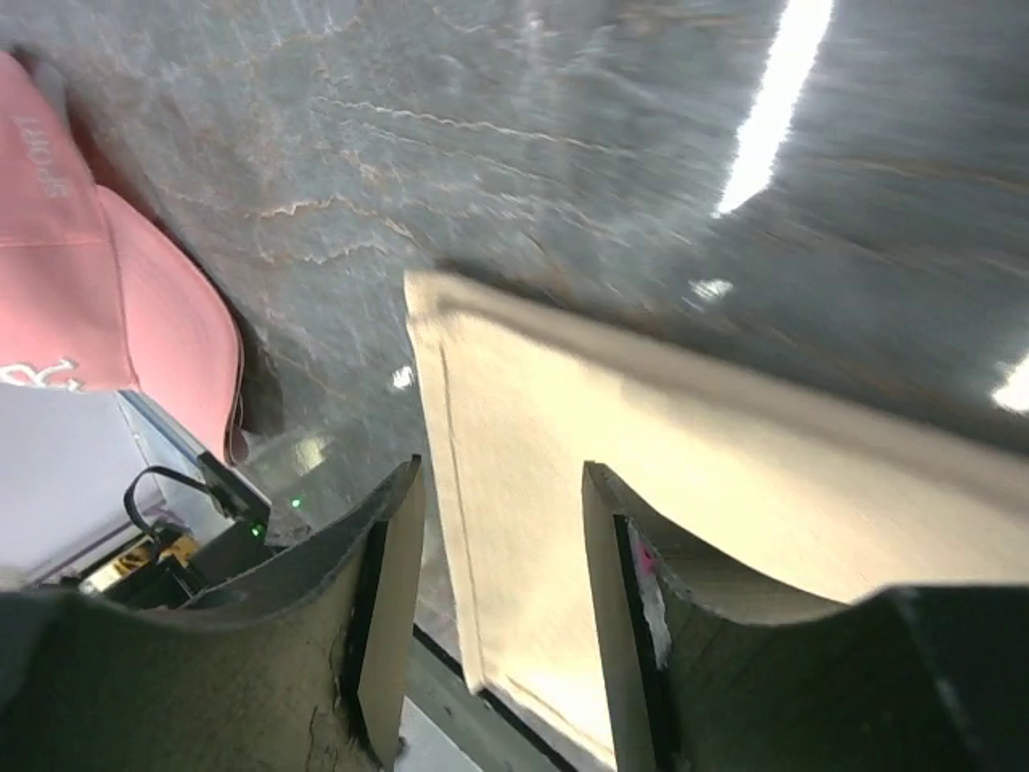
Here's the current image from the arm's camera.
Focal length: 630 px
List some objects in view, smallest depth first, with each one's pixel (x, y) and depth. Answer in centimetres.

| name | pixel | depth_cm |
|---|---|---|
| beige cloth | [815, 492] | 15.5 |
| pink baseball cap | [94, 296] | 34.8 |

